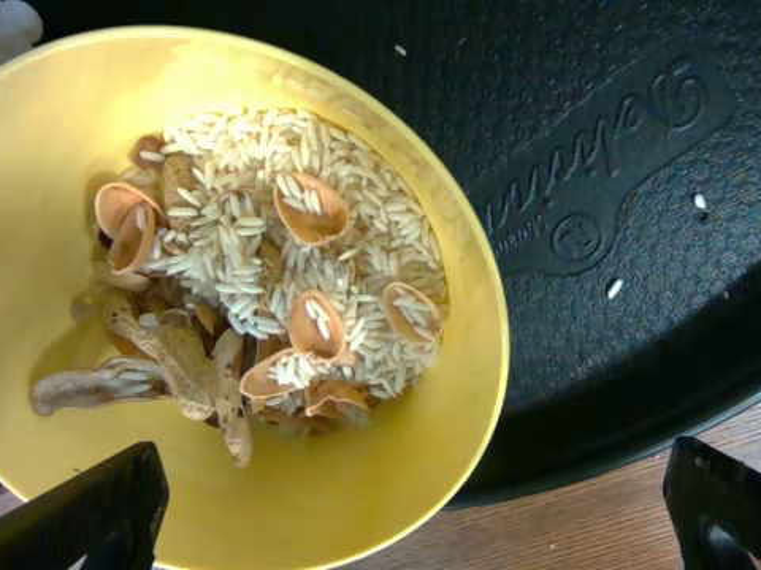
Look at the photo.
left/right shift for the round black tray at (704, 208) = right 0.078 m
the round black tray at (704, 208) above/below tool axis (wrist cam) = up 0.030 m
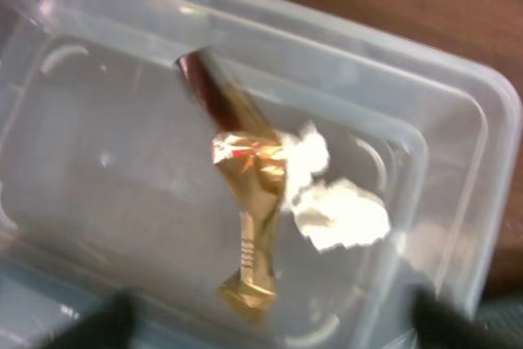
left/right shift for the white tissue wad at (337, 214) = right 0.041 m
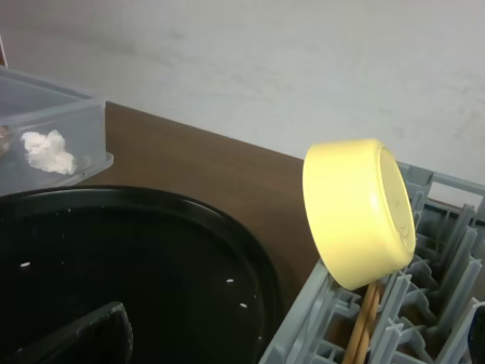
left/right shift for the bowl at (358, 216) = right 0.037 m
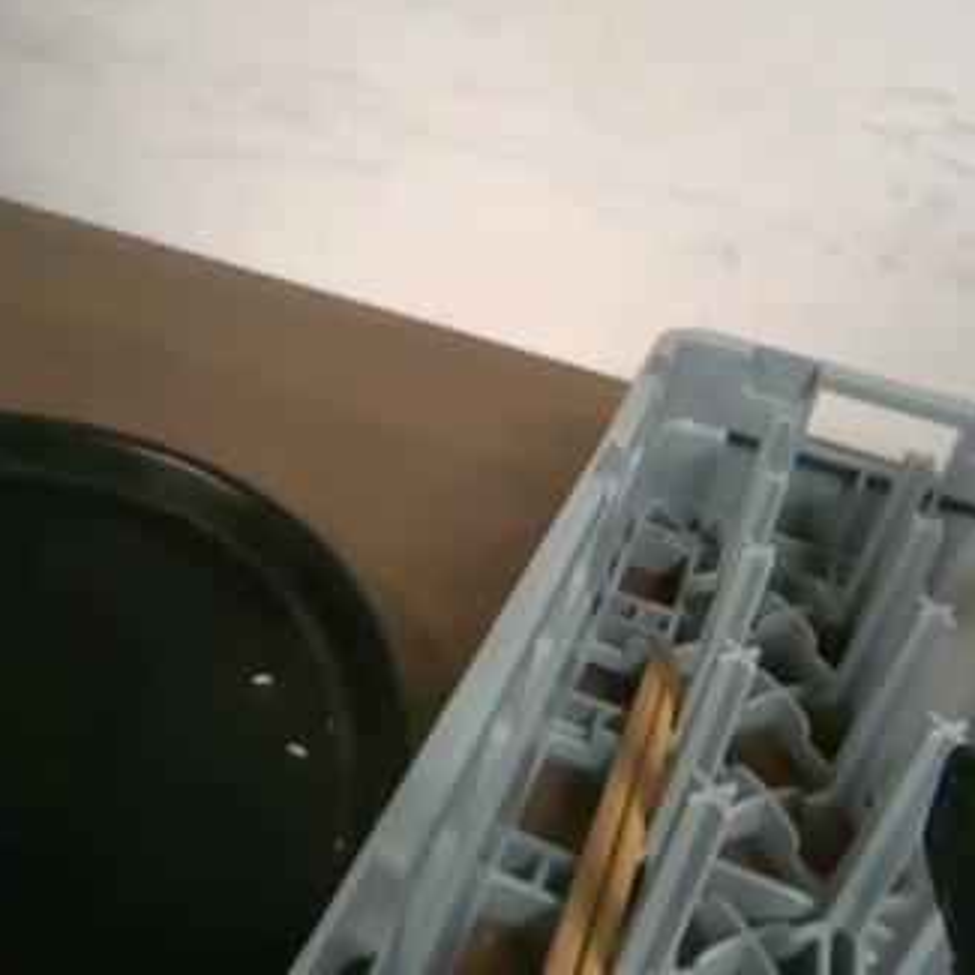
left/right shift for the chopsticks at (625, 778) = right 0.055 m
